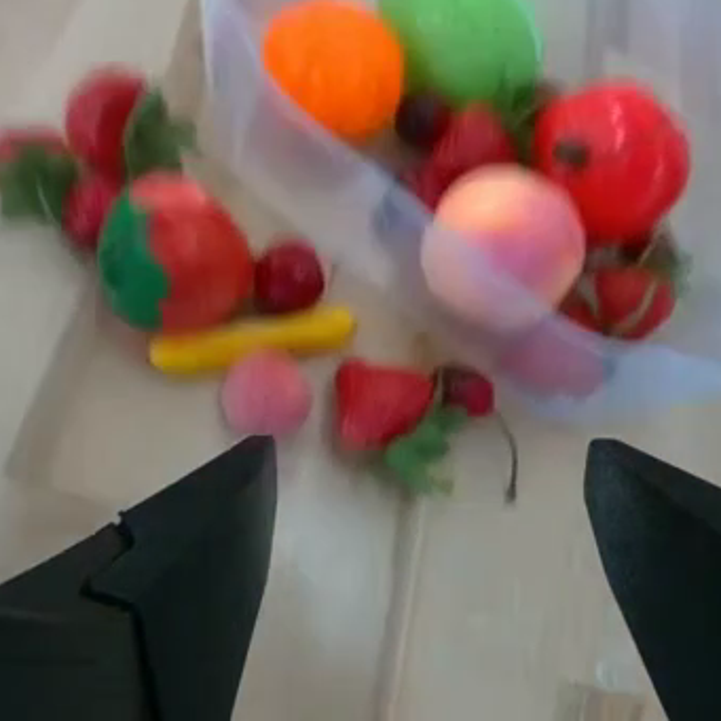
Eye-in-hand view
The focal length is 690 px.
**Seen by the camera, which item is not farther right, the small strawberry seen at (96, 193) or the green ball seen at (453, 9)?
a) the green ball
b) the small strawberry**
b

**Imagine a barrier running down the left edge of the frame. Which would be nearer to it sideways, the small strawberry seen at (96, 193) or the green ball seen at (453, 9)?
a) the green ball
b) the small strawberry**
b

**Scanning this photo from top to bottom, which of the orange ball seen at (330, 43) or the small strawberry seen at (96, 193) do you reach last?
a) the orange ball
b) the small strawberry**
b

